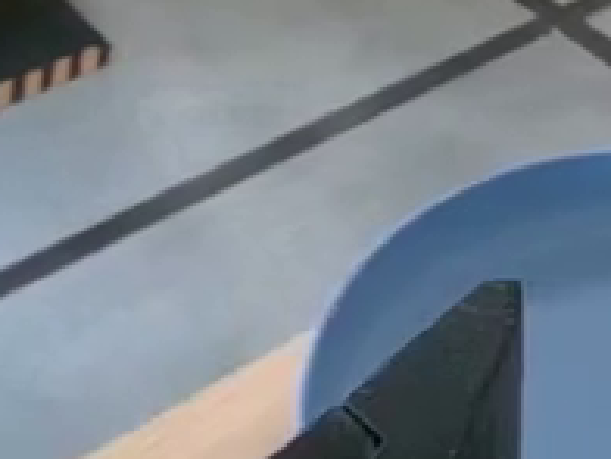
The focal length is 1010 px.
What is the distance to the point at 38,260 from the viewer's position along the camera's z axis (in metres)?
2.05

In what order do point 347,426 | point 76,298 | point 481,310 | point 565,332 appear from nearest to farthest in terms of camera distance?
point 347,426 → point 481,310 → point 565,332 → point 76,298

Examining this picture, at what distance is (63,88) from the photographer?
2.48 metres

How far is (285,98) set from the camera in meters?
2.29

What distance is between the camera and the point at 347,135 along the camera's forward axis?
215.1cm

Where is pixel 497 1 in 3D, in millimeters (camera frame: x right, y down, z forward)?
(470, -561, 2435)

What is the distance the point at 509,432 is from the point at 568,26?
2.34 meters

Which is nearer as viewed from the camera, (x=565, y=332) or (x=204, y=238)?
(x=565, y=332)

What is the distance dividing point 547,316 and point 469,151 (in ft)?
5.74

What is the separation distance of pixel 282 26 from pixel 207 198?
2.040 feet

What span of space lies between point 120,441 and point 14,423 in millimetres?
1488

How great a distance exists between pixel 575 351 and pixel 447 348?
0.766 feet

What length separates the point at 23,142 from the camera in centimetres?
234.7

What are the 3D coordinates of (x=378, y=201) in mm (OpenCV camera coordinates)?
(147, -54, 1979)

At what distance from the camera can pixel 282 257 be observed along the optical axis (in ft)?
6.31

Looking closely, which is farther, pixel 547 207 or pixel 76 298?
pixel 76 298

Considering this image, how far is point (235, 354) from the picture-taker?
5.809 ft

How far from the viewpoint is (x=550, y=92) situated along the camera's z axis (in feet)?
6.98

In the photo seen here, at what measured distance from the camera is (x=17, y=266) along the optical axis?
6.729ft

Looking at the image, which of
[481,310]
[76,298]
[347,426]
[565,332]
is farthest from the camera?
[76,298]

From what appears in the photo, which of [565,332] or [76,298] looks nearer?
[565,332]

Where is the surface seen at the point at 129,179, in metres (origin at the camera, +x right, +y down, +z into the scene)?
(-0.340, -0.105, 2.182)

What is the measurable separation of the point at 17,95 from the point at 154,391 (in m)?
1.02
